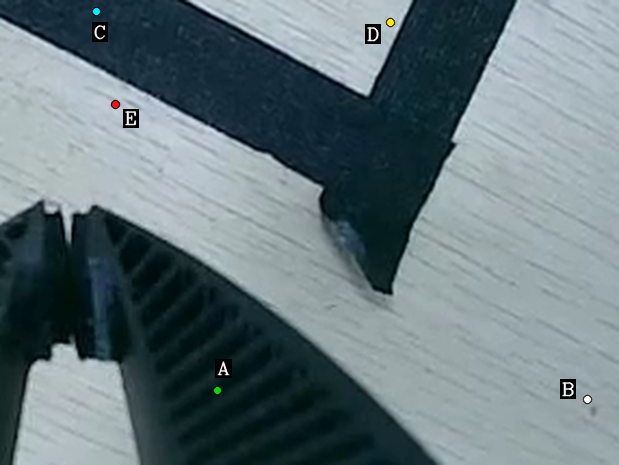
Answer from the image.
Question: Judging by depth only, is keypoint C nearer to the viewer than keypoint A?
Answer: Nope.

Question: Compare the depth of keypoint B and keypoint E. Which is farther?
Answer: Keypoint B.

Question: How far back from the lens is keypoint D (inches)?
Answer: 7.4 inches.

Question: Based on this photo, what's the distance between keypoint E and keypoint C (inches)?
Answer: 0.7 inches.

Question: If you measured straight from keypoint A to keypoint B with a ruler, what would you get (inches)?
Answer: 4.9 inches.

